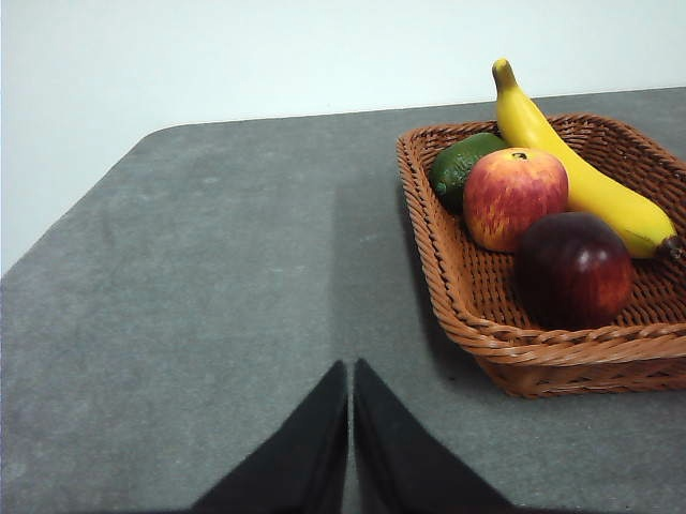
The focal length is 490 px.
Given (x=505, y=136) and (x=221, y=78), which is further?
(x=221, y=78)

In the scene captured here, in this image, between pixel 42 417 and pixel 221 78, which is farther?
pixel 221 78

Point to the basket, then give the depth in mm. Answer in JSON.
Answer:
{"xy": [450, 311], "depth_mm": 225}

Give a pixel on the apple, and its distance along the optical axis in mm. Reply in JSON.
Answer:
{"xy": [513, 197], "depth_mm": 315}

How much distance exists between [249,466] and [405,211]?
0.378m

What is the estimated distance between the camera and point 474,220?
342 millimetres

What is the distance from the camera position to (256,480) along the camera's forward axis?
7.3cm

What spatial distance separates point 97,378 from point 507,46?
25.15 inches

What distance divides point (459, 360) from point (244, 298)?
0.156 metres

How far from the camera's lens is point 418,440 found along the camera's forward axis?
0.273 feet

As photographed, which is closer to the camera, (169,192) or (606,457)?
(606,457)

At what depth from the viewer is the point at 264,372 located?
0.284 metres

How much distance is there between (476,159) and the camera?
378 mm

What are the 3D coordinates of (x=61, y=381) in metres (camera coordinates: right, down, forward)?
(-0.171, 0.073, 0.288)

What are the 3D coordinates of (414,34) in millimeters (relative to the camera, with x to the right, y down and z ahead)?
(85, -299, 655)

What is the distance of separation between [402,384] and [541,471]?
3.14 inches

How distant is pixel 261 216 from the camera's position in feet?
1.476

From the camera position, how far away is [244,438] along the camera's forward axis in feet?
0.811

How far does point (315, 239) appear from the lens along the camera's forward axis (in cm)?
40.9
